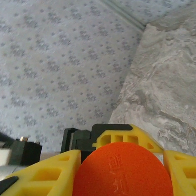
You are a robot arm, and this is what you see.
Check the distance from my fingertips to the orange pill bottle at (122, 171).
0.6 in
